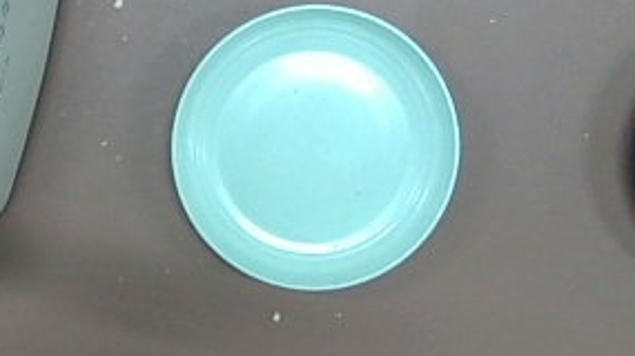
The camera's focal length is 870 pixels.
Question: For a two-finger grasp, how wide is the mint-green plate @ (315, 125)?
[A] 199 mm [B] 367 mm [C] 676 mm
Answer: [A]

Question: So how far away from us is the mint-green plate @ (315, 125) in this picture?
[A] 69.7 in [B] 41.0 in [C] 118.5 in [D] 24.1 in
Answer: [D]

